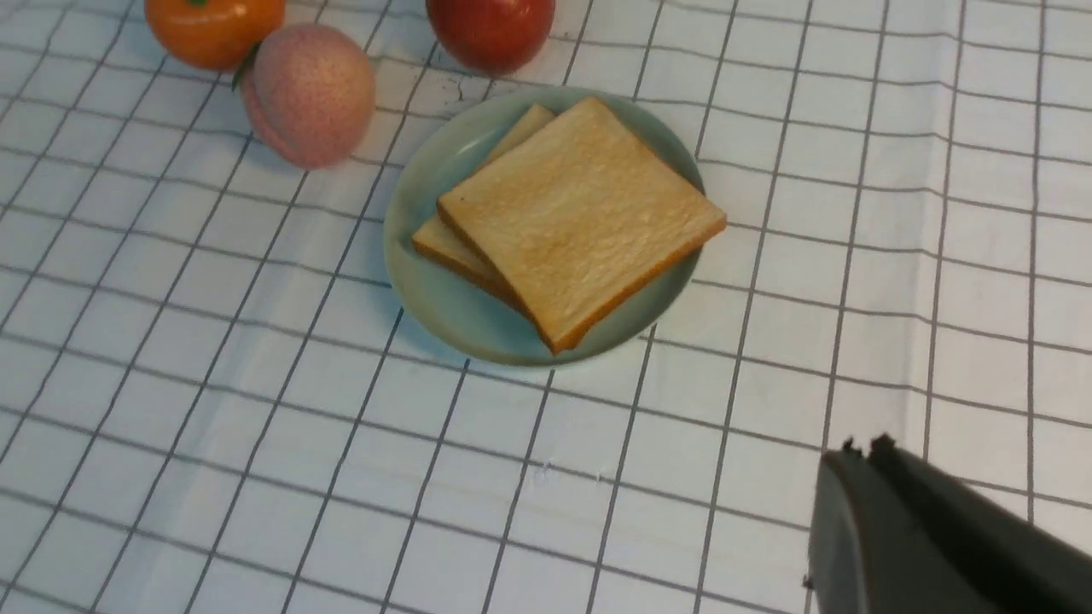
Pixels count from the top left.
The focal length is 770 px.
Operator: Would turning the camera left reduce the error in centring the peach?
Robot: yes
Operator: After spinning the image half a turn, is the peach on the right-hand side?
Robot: yes
